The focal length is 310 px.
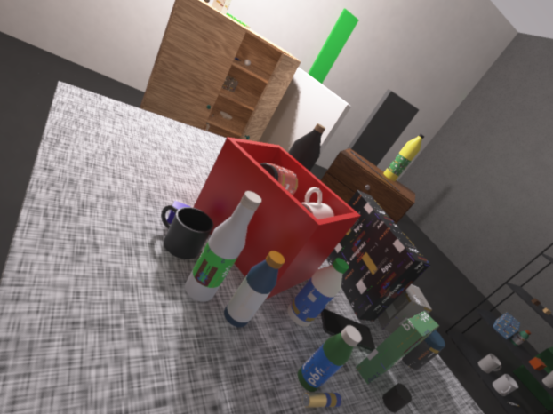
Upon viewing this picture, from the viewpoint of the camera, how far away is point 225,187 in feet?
2.368

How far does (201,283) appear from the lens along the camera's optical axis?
56.3 centimetres

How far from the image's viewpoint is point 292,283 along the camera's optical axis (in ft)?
2.425

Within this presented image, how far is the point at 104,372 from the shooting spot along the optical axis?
411mm

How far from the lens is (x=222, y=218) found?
2.407 ft

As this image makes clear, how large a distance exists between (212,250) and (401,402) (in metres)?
0.459

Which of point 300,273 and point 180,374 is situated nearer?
point 180,374

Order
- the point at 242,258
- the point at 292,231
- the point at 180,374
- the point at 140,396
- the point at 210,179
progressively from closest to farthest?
the point at 140,396, the point at 180,374, the point at 292,231, the point at 242,258, the point at 210,179

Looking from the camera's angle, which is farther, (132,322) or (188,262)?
(188,262)

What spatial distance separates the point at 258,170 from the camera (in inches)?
25.97

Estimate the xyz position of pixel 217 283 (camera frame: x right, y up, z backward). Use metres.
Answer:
(-0.108, -0.141, -0.571)

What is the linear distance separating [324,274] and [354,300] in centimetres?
24.4

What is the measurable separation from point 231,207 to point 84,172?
0.344m

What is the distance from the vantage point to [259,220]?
66.7cm

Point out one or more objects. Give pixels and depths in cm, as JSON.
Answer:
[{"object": "bottle", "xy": [221, 250], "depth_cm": 52.7}, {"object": "battery", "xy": [321, 400], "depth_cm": 52.1}, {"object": "jar", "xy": [424, 351], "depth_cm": 71.0}]

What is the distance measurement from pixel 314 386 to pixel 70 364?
37.4 cm

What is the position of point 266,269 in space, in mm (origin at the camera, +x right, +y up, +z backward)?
(-17, -107, -529)

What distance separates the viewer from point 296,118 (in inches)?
82.29
